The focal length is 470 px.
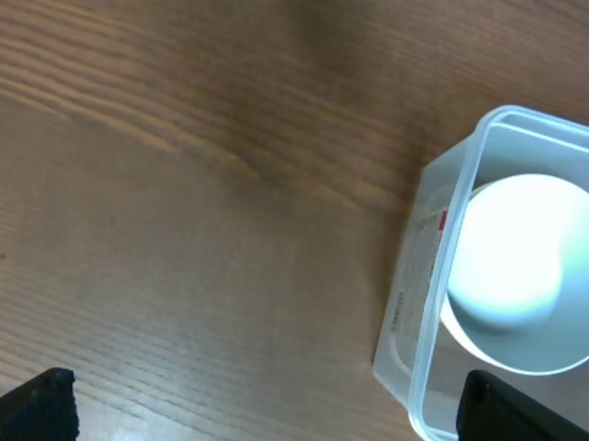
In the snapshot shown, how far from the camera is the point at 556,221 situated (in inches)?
12.61

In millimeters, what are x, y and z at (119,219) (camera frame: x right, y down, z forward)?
(-121, -1, 315)

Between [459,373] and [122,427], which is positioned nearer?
[122,427]

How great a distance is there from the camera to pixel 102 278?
31.0 centimetres

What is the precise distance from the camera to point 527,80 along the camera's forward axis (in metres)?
0.38

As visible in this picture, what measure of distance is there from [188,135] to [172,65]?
0.05 m

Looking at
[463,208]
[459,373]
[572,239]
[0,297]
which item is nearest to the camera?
[463,208]

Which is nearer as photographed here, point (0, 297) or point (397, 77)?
point (0, 297)

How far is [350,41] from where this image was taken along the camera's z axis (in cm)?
35.5

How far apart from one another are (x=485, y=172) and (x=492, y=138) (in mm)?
55

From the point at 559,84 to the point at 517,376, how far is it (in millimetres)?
225

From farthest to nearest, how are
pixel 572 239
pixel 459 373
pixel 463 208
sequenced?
pixel 459 373 > pixel 572 239 > pixel 463 208

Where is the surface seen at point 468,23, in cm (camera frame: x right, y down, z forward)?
(13.2, -15.1, 37.2)

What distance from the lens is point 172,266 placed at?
0.32 metres

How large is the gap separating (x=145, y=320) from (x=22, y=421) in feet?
0.81

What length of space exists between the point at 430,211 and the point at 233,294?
140 millimetres

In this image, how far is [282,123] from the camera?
340 millimetres

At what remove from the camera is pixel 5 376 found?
29.4 cm

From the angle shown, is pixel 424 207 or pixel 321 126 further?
pixel 321 126

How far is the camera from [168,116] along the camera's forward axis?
12.90 inches

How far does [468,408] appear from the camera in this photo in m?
0.09

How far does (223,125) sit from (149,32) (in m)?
0.09

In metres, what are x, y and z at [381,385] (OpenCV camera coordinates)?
(0.060, 0.116, 0.333)
